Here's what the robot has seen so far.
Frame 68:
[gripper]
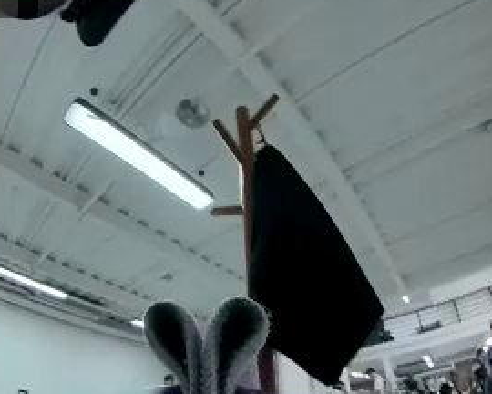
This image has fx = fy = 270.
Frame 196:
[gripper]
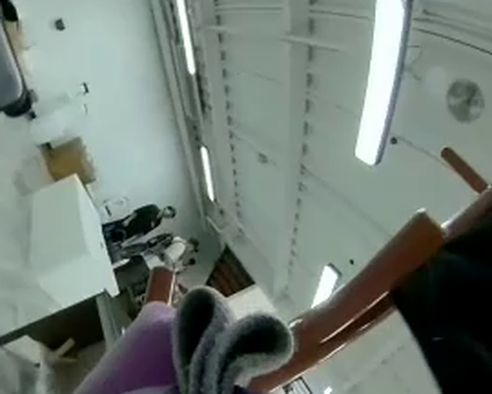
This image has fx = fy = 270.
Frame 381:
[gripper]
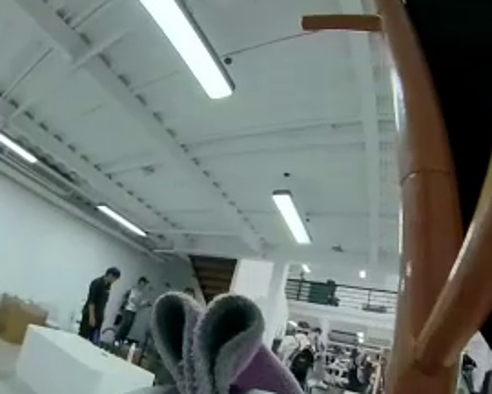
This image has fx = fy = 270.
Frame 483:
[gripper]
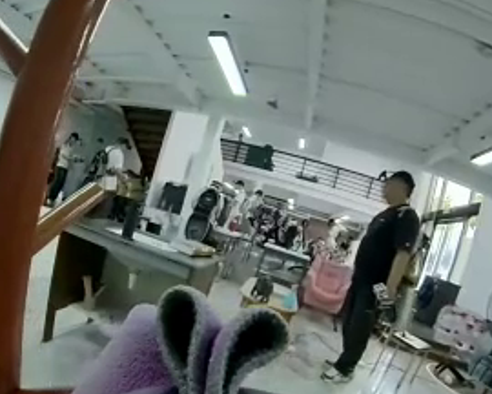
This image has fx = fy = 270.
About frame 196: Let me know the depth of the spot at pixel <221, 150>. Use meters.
4.43 m
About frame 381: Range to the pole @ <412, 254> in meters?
0.12 m
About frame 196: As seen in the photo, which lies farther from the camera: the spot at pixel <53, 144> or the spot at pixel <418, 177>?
the spot at pixel <53, 144>
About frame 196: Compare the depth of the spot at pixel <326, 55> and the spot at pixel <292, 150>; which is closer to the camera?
the spot at pixel <326, 55>
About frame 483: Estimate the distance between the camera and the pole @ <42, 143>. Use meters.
0.13 m
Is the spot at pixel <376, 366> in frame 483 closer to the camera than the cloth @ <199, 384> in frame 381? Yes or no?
no
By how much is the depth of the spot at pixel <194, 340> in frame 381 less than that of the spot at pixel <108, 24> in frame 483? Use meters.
2.74 m
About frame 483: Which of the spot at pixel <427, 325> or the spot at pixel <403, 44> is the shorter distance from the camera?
the spot at pixel <403, 44>
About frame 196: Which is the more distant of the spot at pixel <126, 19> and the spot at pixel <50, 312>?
the spot at pixel <126, 19>
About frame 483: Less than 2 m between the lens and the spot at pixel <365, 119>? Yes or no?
no
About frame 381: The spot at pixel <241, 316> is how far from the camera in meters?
0.09 m
